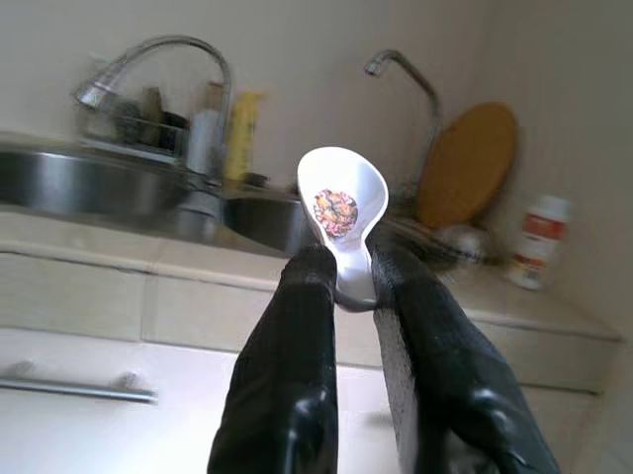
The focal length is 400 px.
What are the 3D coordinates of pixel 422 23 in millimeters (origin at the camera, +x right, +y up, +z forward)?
(233, 456, 880)

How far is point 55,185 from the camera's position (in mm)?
750

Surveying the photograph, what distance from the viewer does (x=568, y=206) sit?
54.6cm

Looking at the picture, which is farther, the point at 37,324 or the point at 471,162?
the point at 471,162

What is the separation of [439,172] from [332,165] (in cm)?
76.8

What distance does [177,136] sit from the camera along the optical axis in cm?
81.9

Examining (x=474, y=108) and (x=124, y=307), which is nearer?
(x=124, y=307)

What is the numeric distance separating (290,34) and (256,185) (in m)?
0.328

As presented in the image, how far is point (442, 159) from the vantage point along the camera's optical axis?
87.3 cm

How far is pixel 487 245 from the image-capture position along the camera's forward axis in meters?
0.667

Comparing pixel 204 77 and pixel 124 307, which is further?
pixel 204 77

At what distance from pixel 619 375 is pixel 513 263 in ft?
0.589

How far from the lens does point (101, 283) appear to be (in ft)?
1.170

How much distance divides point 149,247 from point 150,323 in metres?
0.074

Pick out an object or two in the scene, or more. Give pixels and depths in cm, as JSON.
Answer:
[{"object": "white ceramic spoon", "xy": [341, 203], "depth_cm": 14.1}, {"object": "round wooden board", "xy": [465, 163], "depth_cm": 81.0}]

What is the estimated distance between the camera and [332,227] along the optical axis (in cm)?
13.0

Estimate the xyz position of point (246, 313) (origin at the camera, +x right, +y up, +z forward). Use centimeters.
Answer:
(-6.8, -8.1, 38.8)

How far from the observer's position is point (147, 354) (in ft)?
1.264
